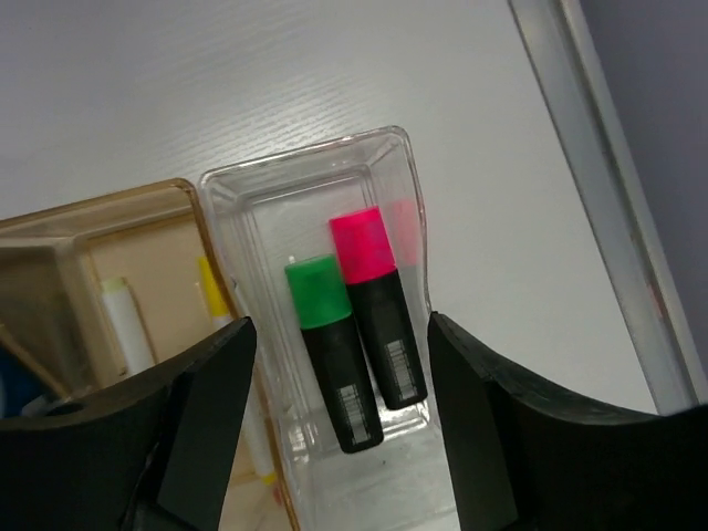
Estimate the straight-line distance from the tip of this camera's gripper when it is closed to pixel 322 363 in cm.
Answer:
7.5

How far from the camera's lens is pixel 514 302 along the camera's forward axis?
254 millimetres

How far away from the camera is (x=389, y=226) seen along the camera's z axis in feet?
0.747

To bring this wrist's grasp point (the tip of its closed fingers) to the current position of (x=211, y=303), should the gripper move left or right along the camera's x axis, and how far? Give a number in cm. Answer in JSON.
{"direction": "left", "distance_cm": 6.5}

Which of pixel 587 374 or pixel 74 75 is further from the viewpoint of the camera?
pixel 587 374

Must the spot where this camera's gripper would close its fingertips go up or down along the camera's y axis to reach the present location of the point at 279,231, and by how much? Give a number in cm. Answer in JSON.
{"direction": "up", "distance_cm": 3.8}

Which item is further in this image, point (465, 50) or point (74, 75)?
point (465, 50)

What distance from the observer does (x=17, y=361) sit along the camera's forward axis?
15.9 cm

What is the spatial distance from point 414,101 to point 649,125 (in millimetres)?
146

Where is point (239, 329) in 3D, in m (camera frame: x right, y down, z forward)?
(-0.035, 0.018, 0.130)

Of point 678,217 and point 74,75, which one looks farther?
point 678,217

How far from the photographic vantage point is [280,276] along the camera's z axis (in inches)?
8.99

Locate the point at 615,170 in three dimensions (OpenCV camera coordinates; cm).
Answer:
(15.8, -6.0, 26.3)

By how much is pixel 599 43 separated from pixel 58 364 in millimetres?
333

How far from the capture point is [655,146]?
26.1 centimetres

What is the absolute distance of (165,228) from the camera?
0.709ft

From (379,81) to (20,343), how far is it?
0.198 m

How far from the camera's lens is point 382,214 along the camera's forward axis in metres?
0.228

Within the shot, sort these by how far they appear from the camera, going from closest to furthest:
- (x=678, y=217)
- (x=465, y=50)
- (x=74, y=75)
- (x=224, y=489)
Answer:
(x=224, y=489), (x=74, y=75), (x=465, y=50), (x=678, y=217)

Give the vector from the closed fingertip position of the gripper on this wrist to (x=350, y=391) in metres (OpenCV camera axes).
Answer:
(0.002, 0.043, 0.072)

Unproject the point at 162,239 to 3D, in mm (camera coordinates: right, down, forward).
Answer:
(-96, -15, 216)

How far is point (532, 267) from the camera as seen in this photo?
0.833 feet

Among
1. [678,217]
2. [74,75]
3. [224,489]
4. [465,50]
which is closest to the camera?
[224,489]

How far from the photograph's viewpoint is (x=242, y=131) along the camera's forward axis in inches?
8.66

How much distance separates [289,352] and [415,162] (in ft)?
0.401

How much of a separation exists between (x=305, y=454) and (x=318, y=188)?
0.144 m

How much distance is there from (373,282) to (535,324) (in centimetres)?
10.9
